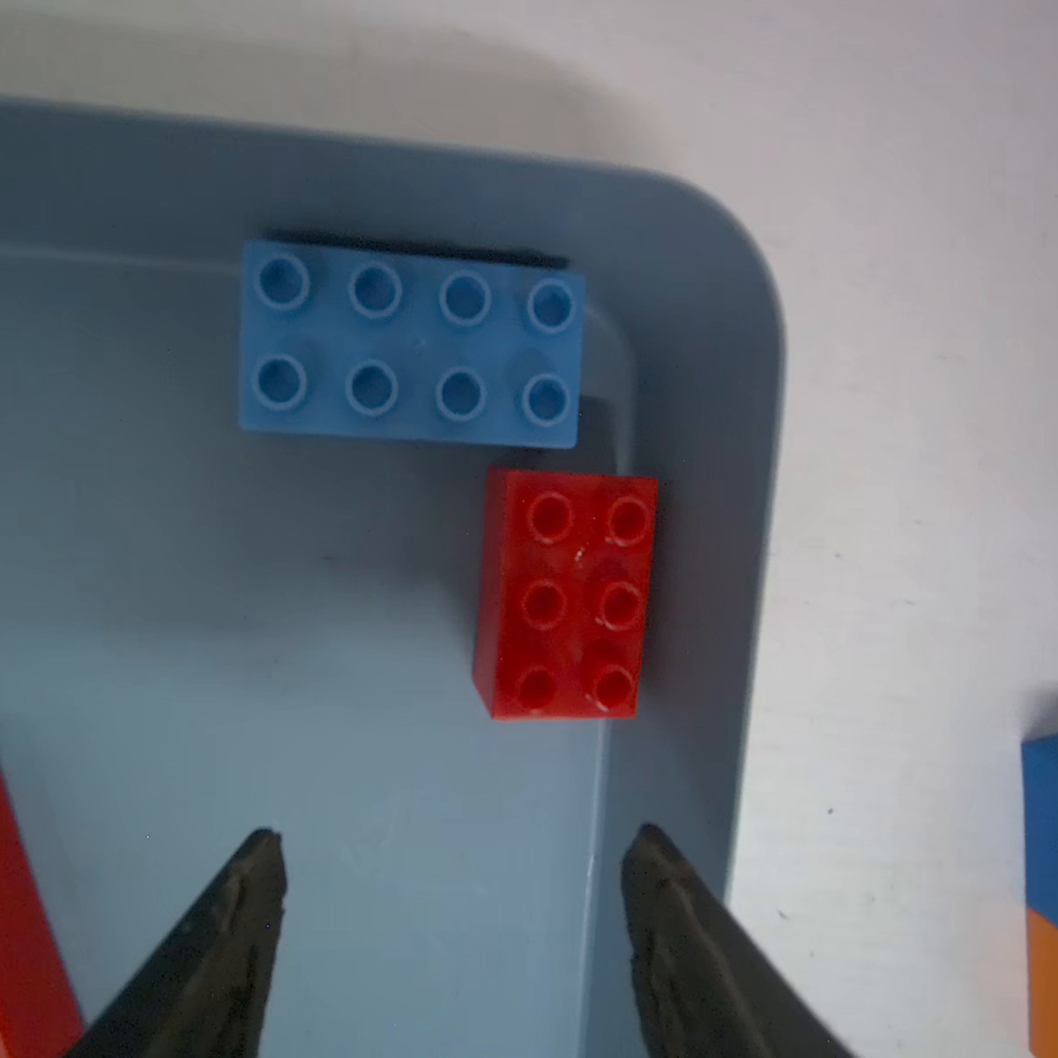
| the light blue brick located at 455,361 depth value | 0.111 m |
